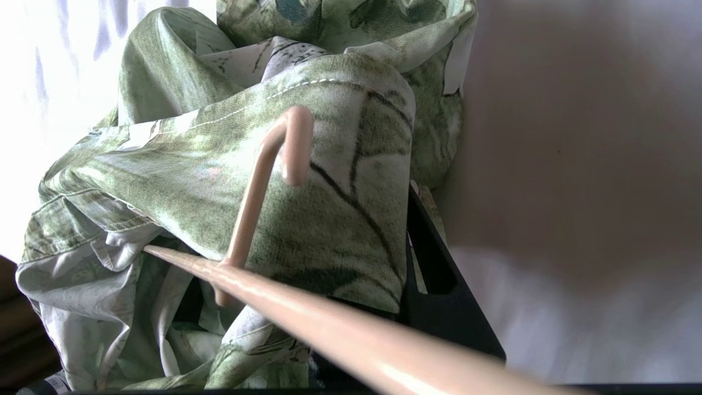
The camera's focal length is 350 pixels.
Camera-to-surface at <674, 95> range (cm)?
approx. 13.8 cm
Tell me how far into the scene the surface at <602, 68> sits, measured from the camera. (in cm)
approx. 14.6 cm
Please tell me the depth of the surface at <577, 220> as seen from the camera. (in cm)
approx. 16.5 cm
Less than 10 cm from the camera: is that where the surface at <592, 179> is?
nope
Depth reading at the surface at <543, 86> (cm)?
approx. 15.7 cm
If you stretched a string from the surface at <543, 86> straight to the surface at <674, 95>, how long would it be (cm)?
approx. 4.7 cm
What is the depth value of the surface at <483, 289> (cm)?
approx. 19.4 cm
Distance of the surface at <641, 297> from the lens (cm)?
approx. 16.1 cm
